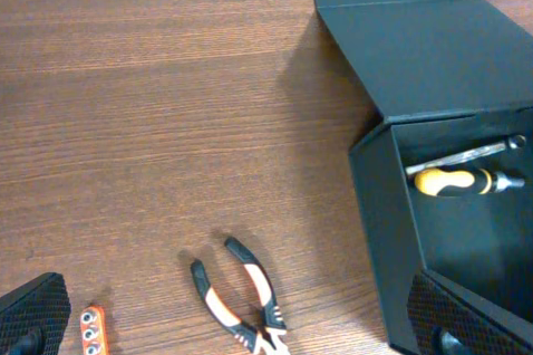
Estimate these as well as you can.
Fingertip proximity: the orange-and-black pliers or the lid? Reply in plain English. -> My pick is the orange-and-black pliers.
if the hand moves 500 mm straight ahead, does it still fall short of the yellow-black screwdriver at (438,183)
Yes or no? -> no
Looking down from my wrist, is the yellow-black screwdriver off to my left? Yes or no? -> no
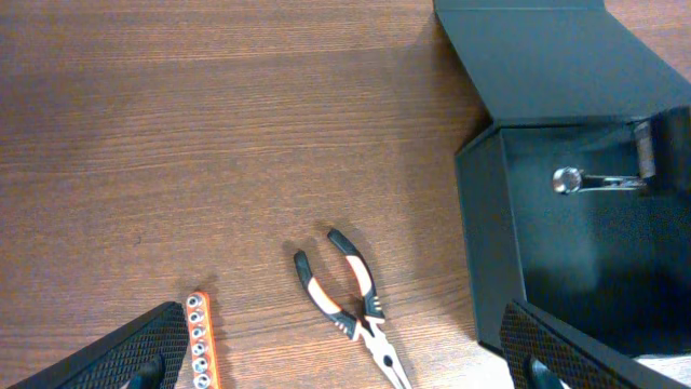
if the hand moves 200 mm straight ahead, does it still fall short of the orange socket rail
Yes or no? -> no
Looking down from my wrist, is the orange socket rail off to my left? Yes or no? -> yes
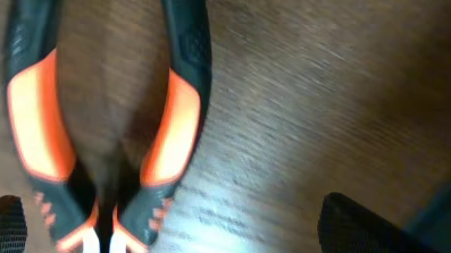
Looking down from my wrist, is the orange-and-black pliers off to my left? Yes or no? -> yes
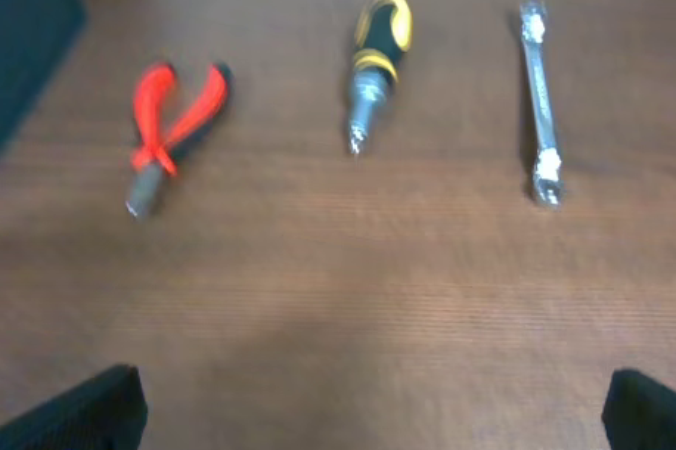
Looking down from my wrist, is the wrench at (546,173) off to my left? Yes or no? -> no
